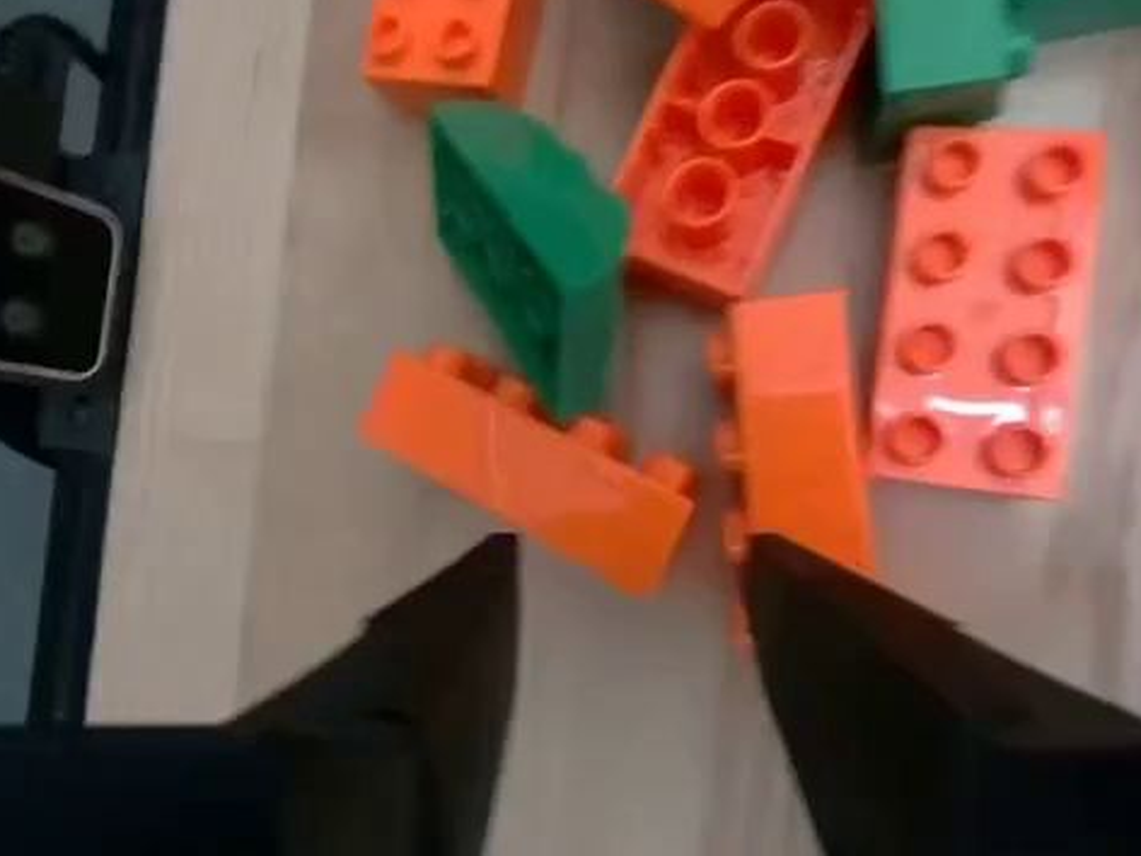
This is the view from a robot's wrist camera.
Starting at the orange block at pixel column 997, row 182 and applying the offset to the orange brick at pixel column 745, row 95 twice, on which side of the orange brick at pixel column 745, row 95 do you land, right or left?

left

From the camera's view, the space between the green square block at pixel column 530, row 218 and the orange brick at pixel column 745, row 95 lies on which side of the orange brick at pixel column 745, row 95, right or left?

left

Which side of the image, left or right, is farther from the orange block at pixel column 997, row 182?

left

